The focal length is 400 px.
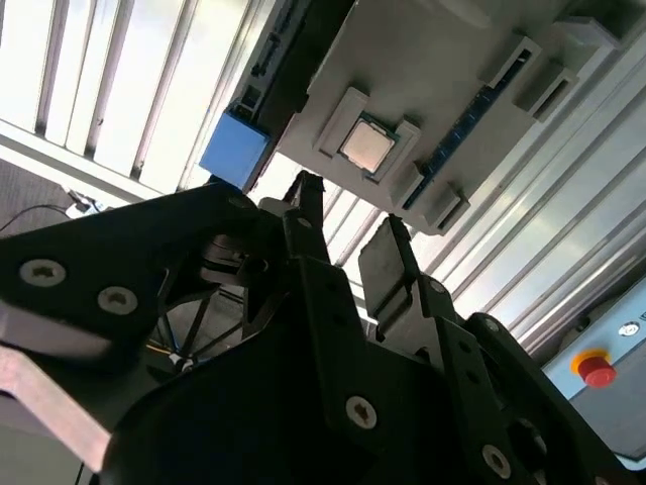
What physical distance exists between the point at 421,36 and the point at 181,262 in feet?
0.84

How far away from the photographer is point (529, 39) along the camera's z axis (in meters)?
0.26

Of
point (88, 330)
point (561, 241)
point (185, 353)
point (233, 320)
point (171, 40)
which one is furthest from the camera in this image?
point (233, 320)

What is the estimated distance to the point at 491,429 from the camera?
74 millimetres

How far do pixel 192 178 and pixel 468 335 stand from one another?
11.74 inches

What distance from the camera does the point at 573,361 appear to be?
39.3 cm

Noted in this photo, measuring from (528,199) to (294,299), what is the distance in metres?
0.32

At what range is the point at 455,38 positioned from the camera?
27.4 cm

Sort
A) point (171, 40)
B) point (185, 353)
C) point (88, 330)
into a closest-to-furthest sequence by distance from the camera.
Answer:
1. point (88, 330)
2. point (171, 40)
3. point (185, 353)

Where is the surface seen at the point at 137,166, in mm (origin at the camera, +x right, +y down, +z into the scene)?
(-159, -64, 346)

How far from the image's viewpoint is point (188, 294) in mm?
97

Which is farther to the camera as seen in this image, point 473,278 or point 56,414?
point 473,278

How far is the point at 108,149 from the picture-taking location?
333 mm

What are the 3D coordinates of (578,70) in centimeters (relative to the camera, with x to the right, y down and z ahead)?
(18.6, -12.3, 28.6)

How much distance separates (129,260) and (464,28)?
10.99 inches

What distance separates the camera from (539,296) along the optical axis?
1.317 feet

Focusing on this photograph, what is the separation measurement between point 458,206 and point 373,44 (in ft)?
0.46

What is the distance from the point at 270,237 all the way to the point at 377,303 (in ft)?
0.14

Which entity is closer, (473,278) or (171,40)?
(171,40)

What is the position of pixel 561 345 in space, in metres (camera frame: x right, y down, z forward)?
(0.252, 0.109, 0.415)

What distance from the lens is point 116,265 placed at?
0.07 m

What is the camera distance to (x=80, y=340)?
0.06 meters

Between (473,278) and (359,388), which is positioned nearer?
(359,388)
